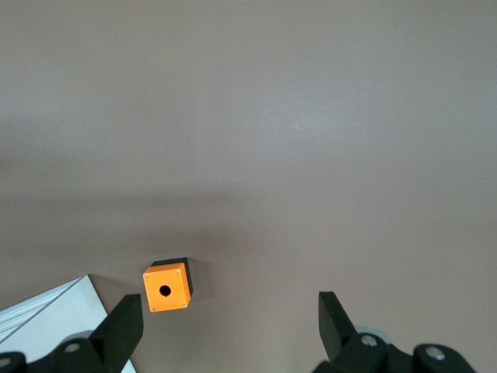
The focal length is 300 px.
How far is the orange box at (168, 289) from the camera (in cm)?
55.7
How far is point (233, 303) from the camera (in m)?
0.621
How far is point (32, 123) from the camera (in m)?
0.576
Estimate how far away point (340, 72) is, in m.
0.561
